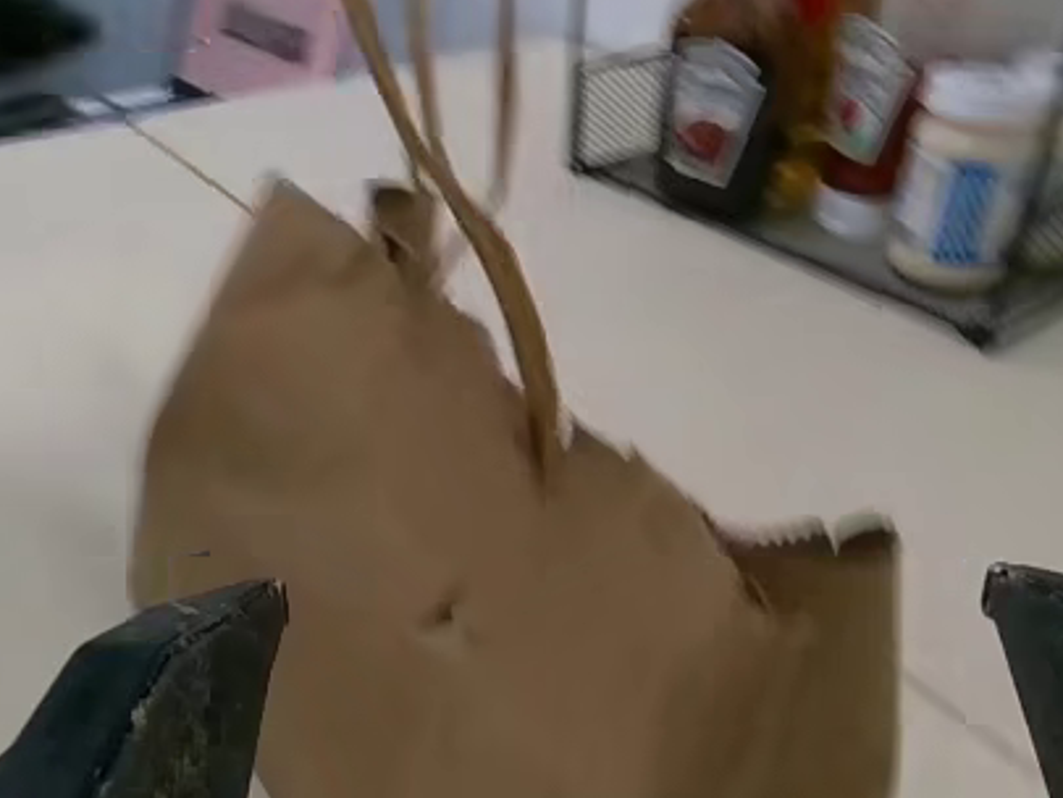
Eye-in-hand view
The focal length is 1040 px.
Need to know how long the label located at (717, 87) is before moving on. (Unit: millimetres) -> 70 millimetres
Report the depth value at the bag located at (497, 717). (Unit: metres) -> 0.186 metres
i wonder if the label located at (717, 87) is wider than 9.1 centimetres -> no
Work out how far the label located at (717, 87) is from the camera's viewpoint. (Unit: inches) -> 21.3 inches
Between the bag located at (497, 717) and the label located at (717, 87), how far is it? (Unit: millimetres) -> 451 millimetres
